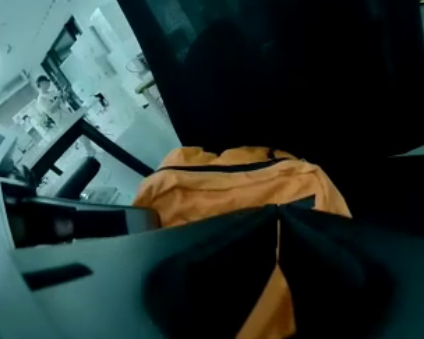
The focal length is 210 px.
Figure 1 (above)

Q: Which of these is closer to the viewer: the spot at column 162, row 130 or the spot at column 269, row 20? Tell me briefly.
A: That's the spot at column 269, row 20.
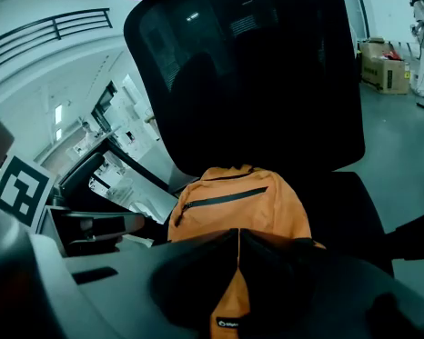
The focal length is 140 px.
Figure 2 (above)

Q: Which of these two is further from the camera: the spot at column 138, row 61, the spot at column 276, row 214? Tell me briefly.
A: The spot at column 138, row 61 is more distant.
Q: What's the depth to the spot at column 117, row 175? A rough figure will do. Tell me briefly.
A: About 2.6 m from the camera.
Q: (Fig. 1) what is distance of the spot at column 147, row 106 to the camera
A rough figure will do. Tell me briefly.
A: 3.5 m or so.
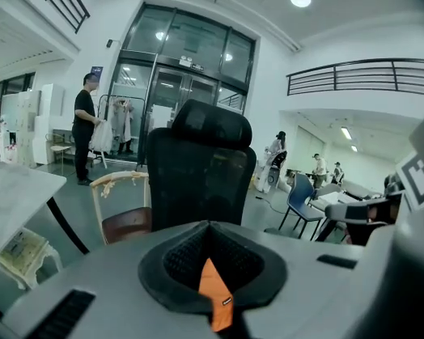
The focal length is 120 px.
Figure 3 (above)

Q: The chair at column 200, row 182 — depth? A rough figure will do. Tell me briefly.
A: Somewhere near 0.5 m.
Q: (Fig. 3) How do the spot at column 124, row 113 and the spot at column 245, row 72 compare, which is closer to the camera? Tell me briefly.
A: The spot at column 124, row 113 is closer to the camera.
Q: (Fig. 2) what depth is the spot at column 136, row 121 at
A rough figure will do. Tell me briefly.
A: That's 3.3 m.
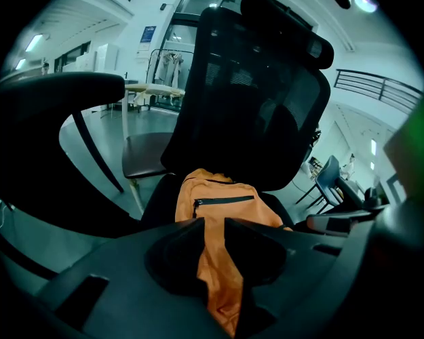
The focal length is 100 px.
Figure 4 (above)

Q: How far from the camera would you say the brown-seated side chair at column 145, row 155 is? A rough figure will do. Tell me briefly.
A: The depth is 0.4 m.
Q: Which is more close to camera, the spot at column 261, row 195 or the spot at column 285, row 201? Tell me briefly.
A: Looks like the spot at column 261, row 195.
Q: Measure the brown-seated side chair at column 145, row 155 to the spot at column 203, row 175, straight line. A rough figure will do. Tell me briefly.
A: That's roughly 0.3 m.
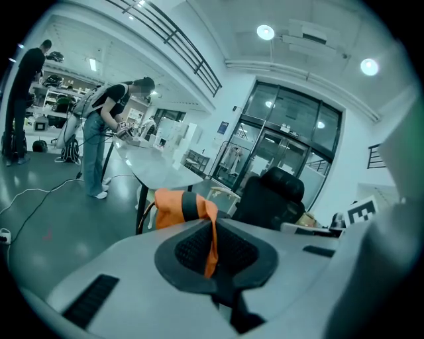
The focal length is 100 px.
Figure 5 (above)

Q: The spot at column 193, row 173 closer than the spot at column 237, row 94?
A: Yes.
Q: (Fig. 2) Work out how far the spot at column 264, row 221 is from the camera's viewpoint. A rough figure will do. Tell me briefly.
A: Its depth is about 0.2 m.
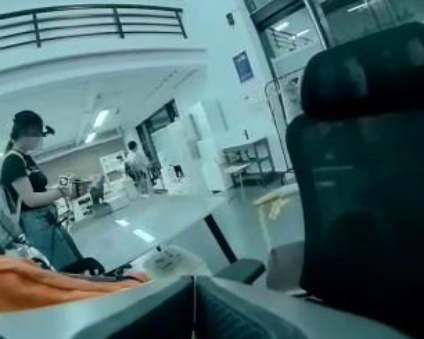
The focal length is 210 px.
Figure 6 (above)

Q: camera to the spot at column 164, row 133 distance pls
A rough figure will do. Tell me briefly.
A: I'd say 5.0 m.
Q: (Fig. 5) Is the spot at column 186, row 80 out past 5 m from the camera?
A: No.
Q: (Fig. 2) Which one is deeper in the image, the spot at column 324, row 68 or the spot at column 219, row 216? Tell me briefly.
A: The spot at column 219, row 216 is further away.
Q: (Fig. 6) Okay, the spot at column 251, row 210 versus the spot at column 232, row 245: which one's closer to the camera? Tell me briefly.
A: It looks like the spot at column 232, row 245 is nearer.
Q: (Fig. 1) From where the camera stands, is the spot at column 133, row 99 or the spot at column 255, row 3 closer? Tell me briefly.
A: The spot at column 255, row 3 sits closer.
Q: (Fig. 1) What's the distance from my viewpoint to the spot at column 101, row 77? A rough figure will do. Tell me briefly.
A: About 3.5 m from the camera.
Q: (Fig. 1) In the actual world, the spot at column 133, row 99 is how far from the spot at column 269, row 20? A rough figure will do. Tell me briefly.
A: Roughly 3.7 m in a straight line.
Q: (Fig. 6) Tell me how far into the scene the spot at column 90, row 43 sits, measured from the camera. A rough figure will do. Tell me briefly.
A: I'd say 2.5 m.
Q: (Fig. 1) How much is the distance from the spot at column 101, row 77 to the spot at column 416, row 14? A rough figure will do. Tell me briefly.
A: About 4.3 m, straight-line.
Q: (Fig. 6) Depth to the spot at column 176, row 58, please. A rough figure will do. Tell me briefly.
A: Estimated at 3.4 m.
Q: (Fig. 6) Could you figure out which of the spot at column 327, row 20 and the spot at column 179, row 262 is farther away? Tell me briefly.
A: The spot at column 327, row 20, I'd say.
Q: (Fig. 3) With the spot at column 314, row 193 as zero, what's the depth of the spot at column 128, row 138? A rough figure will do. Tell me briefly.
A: The spot at column 128, row 138 is farther by 0.4 m.
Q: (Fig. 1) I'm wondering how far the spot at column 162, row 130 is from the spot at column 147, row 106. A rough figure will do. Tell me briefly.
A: The distance is about 1.3 m.
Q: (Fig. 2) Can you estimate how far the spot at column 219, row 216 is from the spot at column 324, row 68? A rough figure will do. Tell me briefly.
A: Roughly 0.3 m in a straight line.
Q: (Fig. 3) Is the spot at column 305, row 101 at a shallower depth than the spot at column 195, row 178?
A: No.
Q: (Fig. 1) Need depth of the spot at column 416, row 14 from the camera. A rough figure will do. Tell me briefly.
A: It's roughly 0.1 m from the lens.
